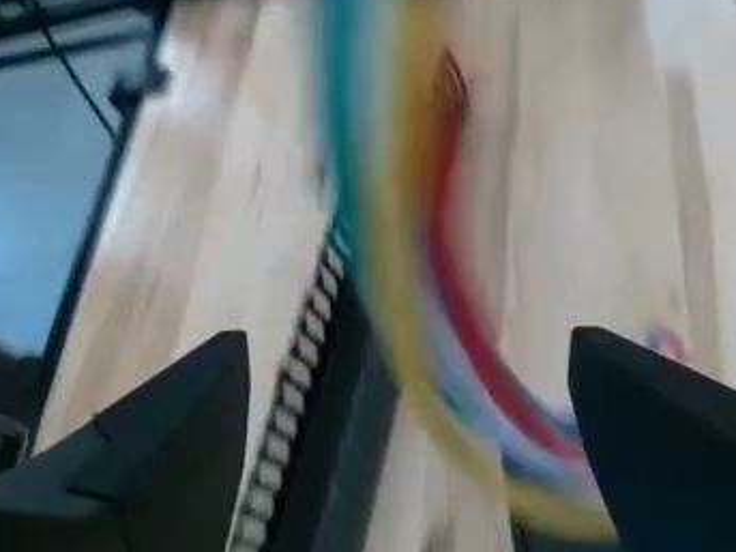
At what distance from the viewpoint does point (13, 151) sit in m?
1.944

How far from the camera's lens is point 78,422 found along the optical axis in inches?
18.09

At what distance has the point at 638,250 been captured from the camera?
37.9 centimetres

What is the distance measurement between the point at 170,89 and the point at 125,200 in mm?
110

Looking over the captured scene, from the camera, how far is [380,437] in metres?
0.382

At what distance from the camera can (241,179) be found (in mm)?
506

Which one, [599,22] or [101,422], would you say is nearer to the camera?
[101,422]

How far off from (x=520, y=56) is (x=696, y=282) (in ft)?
0.641

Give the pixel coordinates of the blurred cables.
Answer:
[410, 235]

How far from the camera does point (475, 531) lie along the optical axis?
345 mm

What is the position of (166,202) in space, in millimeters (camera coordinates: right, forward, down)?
(-152, 523, -55)

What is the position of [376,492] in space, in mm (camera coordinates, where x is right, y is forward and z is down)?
(4, 370, 113)

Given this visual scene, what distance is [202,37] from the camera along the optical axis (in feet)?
1.963

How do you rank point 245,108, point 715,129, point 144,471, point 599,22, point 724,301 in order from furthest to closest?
point 245,108, point 599,22, point 715,129, point 724,301, point 144,471

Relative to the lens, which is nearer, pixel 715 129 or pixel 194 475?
pixel 194 475

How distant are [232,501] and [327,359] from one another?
0.311 meters

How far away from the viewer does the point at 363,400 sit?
0.393 metres

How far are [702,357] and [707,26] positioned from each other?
214 millimetres
